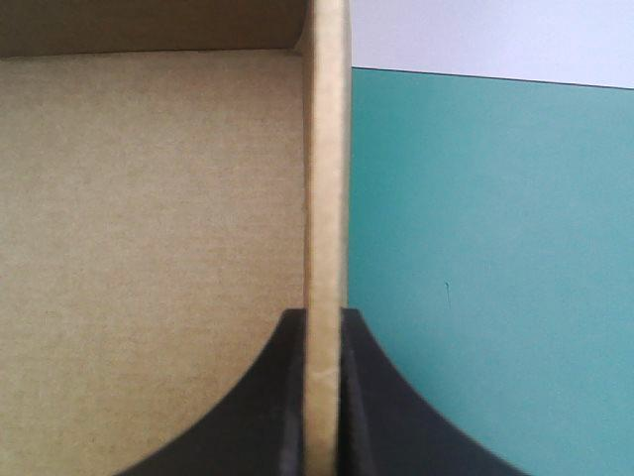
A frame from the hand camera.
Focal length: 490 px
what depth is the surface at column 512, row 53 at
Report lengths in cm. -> The depth is 48.1 cm.
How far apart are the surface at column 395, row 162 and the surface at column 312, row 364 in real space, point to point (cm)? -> approx 38.5 cm
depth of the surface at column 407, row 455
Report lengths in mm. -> Its depth is about 64 mm.
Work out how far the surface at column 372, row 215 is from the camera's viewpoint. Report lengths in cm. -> Depth: 43.5 cm.
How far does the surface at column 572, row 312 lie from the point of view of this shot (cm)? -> Approximately 35.5 cm.
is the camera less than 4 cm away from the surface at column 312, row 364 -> No
